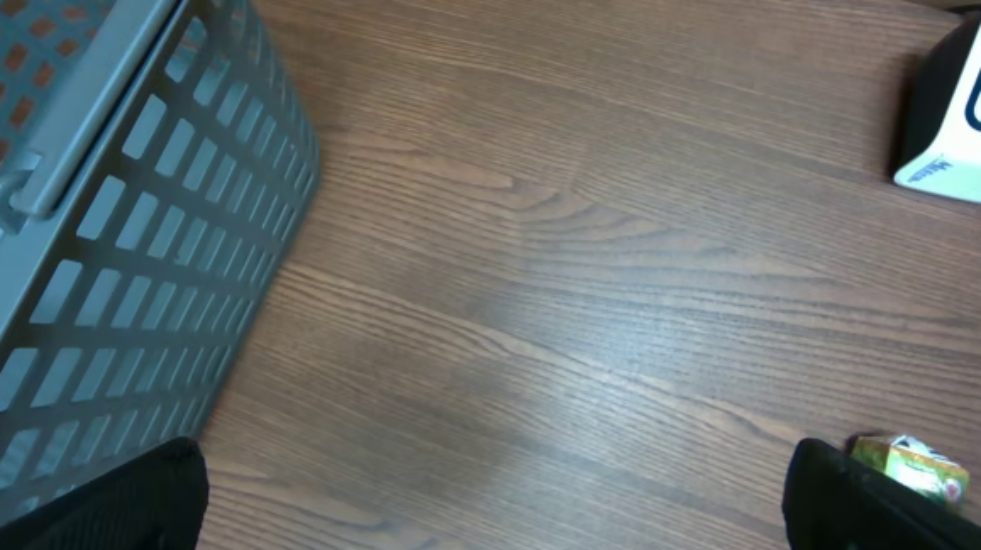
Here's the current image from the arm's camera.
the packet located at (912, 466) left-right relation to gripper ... right
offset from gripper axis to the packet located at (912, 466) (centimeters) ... right by 30, down by 22
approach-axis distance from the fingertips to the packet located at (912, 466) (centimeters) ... 22
